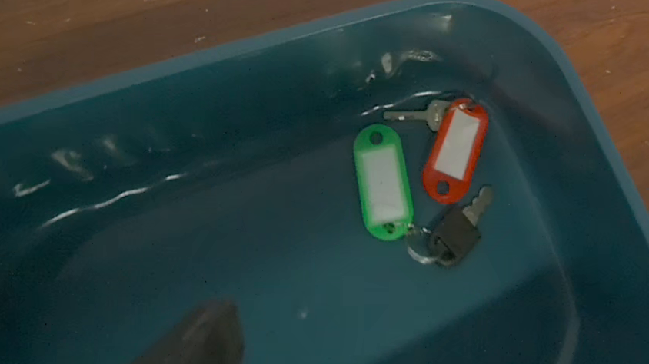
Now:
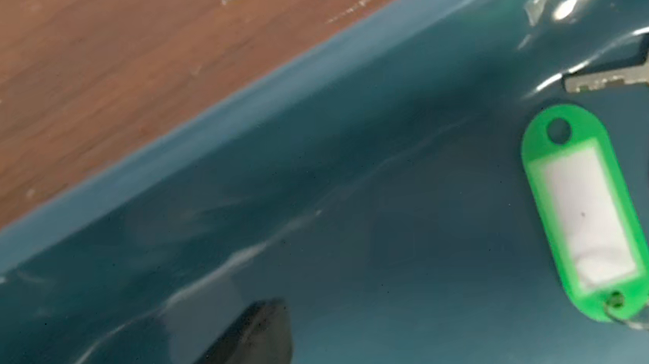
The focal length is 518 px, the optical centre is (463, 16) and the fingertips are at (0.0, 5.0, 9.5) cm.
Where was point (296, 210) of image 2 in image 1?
[212, 155]
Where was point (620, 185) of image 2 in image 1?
[403, 170]
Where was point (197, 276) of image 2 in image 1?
[143, 186]
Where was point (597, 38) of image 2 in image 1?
[401, 92]
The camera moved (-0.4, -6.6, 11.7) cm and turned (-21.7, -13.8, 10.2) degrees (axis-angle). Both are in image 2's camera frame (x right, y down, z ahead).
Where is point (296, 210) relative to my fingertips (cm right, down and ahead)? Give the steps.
Same point in image 1: (212, 155)
Lens distortion: small
Without the rotation = (212, 155) rotated by (21.7, 13.8, -10.2) degrees = (368, -20)
Disparity in y = -20 - 210 = -230 px
Pixels from centre = -20 - 16 = -36 px
Depth = (focal length * move down - pixels from centre * move ahead) / disparity = (518 * (-6.6) - (-36) * 11.7) / (-230) = (-3418.8 - (-421.2)) / (-230) = -2997.6 / (-230) = 13.0 cm
Right of the camera ~ -4.2 cm
Down from the camera ~ 4.5 cm
Offset = (right, down, depth) - fingertips = (-4.2, 4.5, 13.0) - (0.0, 5.0, 9.5) = (-4.2, -0.5, 3.5) cm
Would closing now pinch that exact spot? no
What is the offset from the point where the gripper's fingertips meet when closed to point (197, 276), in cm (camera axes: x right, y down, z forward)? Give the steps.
Same point in image 1: (143, 186)
Lens distortion: small
Without the rotation = (143, 186) rotated by (21.7, 13.8, -10.2) degrees = (322, 13)
Disparity in y = 13 - 276 = -263 px
Pixels from centre = 13 - 16 = -3 px
Depth = (focal length * move down - pixels from centre * move ahead) / disparity = (518 * (-6.6) - (-3) * 11.7) / (-263) = (-3418.8 - (-35.1)) / (-263) = -3383.7 / (-263) = 12.9 cm
Right of the camera ~ -6.6 cm
Down from the camera ~ 6.0 cm
Offset = (right, down, depth) - fingertips = (-6.6, 6.0, 12.9) - (0.0, 5.0, 9.5) = (-6.6, 1.0, 3.4) cm
Would closing now pinch that exact spot? no
